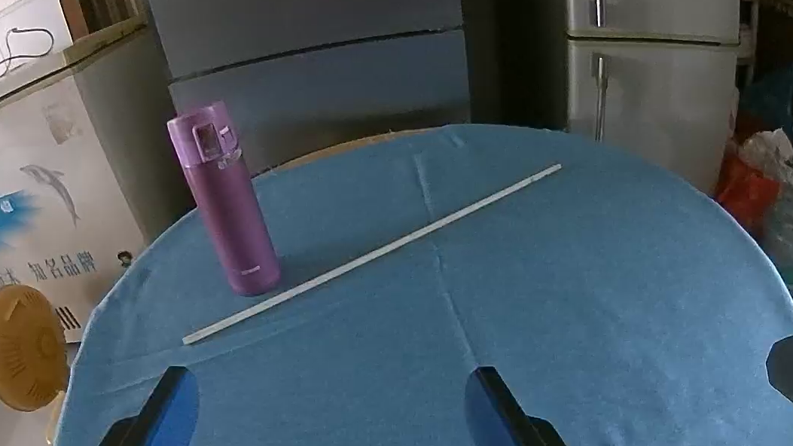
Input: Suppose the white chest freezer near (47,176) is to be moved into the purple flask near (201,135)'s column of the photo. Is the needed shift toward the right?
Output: yes
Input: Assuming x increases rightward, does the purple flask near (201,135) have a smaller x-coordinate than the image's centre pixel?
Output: yes
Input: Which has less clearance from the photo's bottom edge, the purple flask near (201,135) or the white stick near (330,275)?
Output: the white stick
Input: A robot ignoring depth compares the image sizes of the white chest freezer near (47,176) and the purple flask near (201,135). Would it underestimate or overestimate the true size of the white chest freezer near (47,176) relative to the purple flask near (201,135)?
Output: underestimate
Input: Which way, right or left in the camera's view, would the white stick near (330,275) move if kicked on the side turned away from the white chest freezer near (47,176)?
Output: left
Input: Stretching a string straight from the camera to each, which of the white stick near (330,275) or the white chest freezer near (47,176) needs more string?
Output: the white chest freezer
